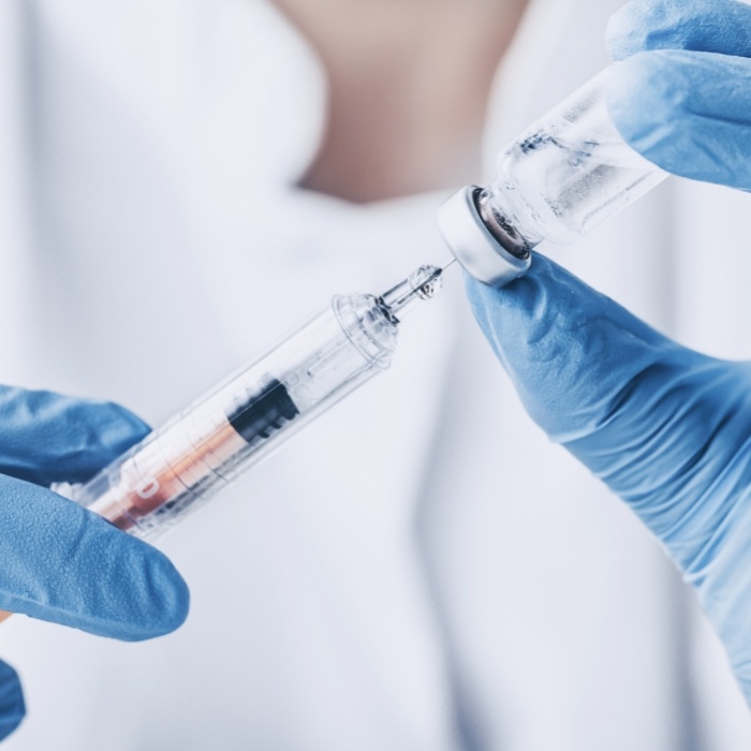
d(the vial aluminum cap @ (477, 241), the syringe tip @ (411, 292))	19 mm
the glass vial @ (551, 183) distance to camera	215 mm
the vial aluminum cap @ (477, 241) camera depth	219 mm
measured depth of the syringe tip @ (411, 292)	233 mm
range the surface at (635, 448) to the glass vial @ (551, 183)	69 mm
